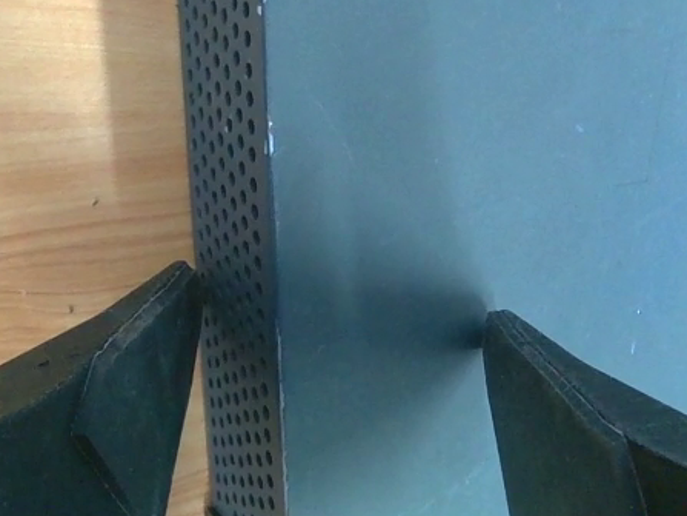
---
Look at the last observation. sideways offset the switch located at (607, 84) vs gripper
Close to 6.2cm to the right.
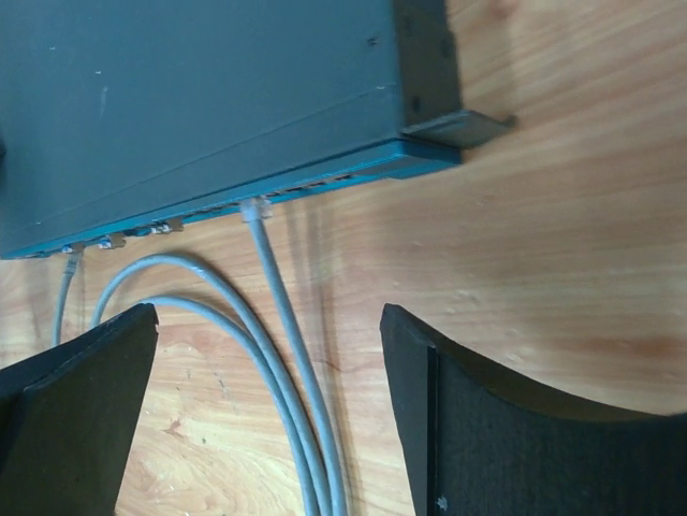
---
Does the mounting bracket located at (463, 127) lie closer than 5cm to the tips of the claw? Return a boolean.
False
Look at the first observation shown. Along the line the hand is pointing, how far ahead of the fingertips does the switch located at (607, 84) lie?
I'd say 4.9cm.
